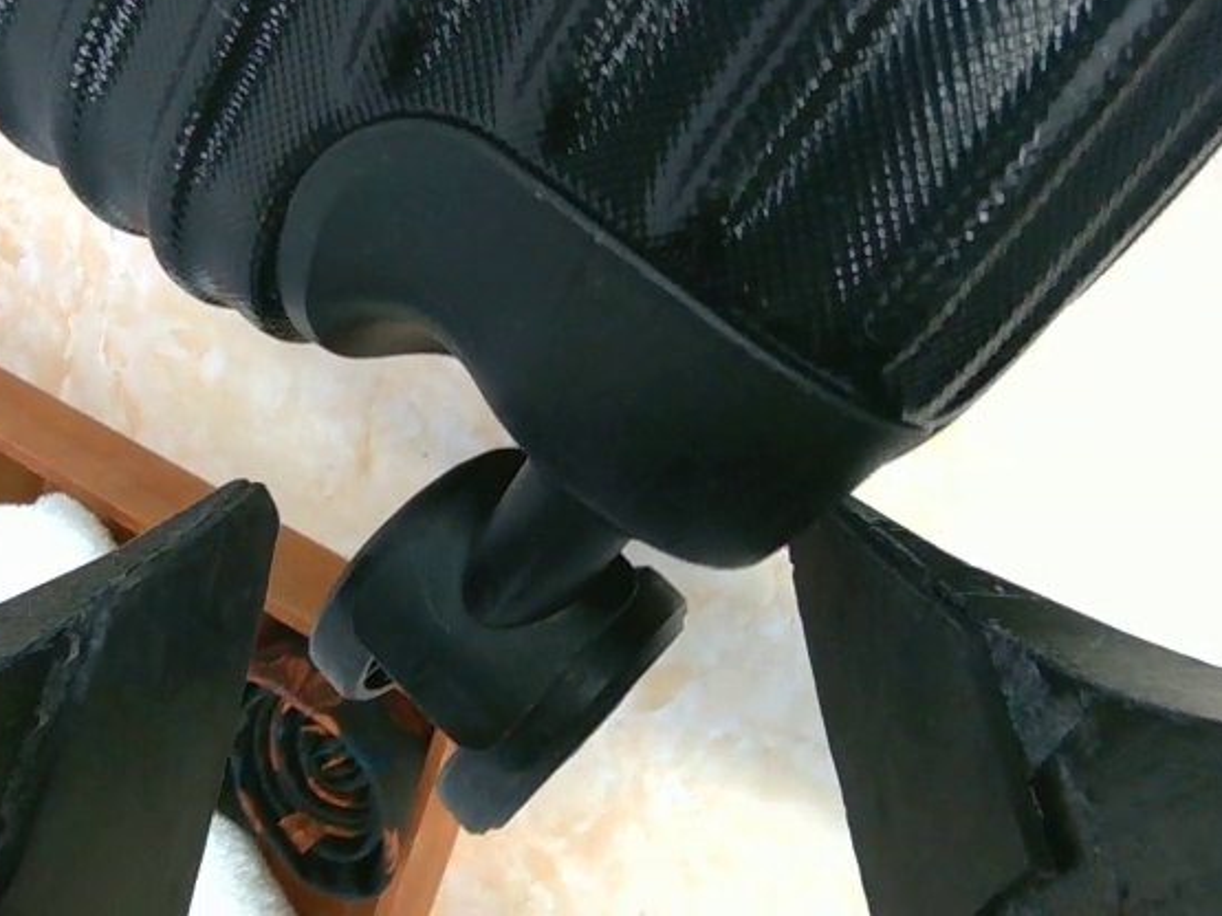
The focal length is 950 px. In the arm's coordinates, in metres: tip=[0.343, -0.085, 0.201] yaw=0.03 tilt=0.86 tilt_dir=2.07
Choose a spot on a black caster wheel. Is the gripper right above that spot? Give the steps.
Black caster wheel: at (516, 685)
Spot straight below the gripper: (790, 381)
Gap right in the picture ≈ 0.002 m
Gap up in the picture ≈ -0.025 m
Picture right, in the arm's axes = (cos(yaw), sin(yaw)) = (cos(0.03), sin(0.03)) = (1.000, 0.030)
Picture up, in the arm's axes = (-sin(yaw), cos(yaw)) = (-0.030, 1.000)
Move = gap right * picture right + gap up * picture up = 0.002 * (1.000, 0.030) + (-0.025) * (-0.030, 1.000) = (0.003, -0.025) m
Goal = tip + move = (0.343, -0.085) + (0.003, -0.025) = (0.346, -0.110) m
Distance to move = sqrt(0.003^2 + (-0.025)^2) = 0.025 m
Lined up (within 0.02 m)? 0.025 >= 0.02, so no
